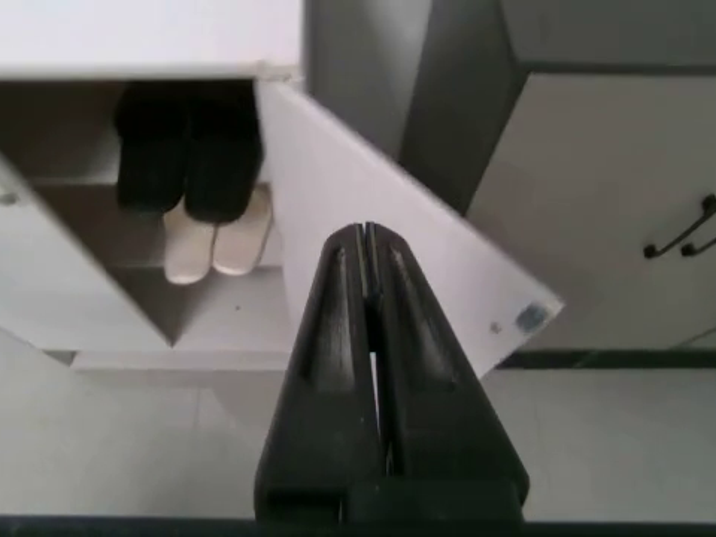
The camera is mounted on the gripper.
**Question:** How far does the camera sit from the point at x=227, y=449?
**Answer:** The depth is 105.2 centimeters.

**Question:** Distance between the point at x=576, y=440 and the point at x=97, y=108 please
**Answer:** Approximately 114.1 centimeters.

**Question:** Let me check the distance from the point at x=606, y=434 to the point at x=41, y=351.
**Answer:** Estimated: 130.7 centimeters.

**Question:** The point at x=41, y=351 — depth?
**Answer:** Approximately 109.3 centimeters.

